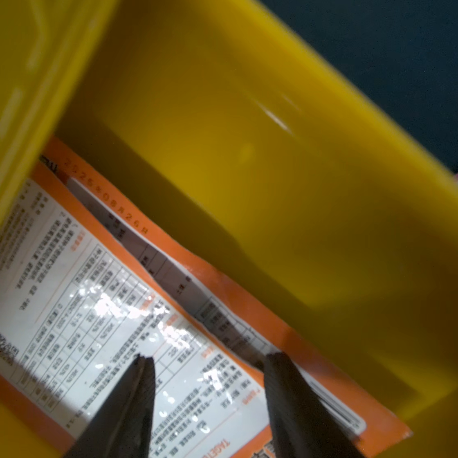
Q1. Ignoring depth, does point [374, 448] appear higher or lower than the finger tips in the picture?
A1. Lower.

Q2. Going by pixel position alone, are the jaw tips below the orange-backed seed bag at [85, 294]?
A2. Yes.

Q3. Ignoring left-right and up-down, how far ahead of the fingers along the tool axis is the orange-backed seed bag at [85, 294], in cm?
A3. 2.7 centimeters.

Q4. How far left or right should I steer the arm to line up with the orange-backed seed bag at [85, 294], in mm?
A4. 55 millimeters to the left.

